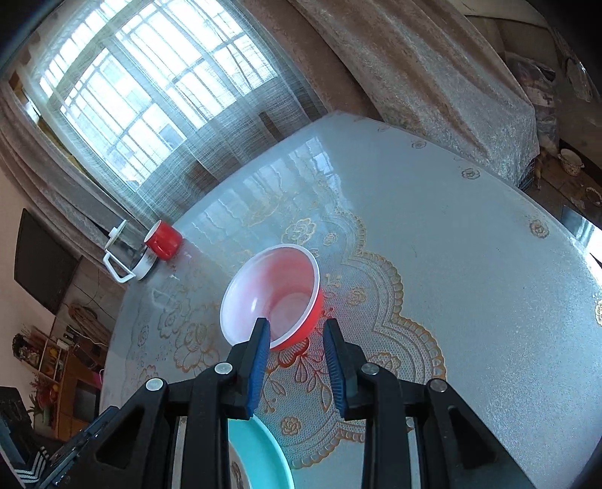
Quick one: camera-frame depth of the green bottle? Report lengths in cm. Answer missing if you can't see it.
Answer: missing
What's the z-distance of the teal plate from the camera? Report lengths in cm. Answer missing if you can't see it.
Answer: It's about 16.6 cm away.
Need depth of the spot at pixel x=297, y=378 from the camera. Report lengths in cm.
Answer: Around 20.1 cm.
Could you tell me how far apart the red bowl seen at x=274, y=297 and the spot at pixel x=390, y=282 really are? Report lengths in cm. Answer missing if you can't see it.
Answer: I'd say 13.2 cm.
